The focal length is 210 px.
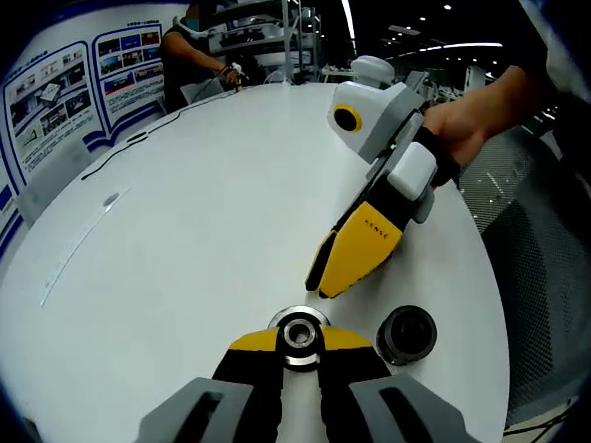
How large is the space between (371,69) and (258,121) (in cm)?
43.7

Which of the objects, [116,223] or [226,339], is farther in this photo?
[116,223]

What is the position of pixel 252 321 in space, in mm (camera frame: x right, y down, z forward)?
(-32, 74, 143)

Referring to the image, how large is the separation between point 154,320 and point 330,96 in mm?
933

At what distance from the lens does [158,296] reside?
0.513 ft

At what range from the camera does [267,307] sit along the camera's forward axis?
0.496 ft

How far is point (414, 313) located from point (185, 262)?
202 millimetres

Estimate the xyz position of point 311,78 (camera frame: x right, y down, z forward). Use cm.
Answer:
(26.3, -236.4, 292.2)

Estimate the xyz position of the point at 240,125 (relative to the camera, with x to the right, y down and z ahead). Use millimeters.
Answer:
(-142, -251, 500)

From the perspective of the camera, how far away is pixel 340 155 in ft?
1.087

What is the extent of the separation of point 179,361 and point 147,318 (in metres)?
0.054

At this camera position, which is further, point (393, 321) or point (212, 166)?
point (212, 166)

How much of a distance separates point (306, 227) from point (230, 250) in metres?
0.078

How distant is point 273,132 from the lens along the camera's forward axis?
432 mm

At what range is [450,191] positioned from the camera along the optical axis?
0.846 ft

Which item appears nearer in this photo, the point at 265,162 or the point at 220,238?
the point at 220,238

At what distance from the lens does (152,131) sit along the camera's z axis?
66.2 centimetres

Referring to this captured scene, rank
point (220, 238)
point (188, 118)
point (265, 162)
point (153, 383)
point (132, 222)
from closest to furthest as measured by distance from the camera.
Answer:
point (153, 383), point (220, 238), point (132, 222), point (265, 162), point (188, 118)

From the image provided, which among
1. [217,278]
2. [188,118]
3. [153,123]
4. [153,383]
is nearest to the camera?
[153,383]

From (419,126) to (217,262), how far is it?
0.200 m

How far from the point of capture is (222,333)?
13.5cm

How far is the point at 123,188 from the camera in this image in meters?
0.322

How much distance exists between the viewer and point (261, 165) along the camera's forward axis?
1.040ft
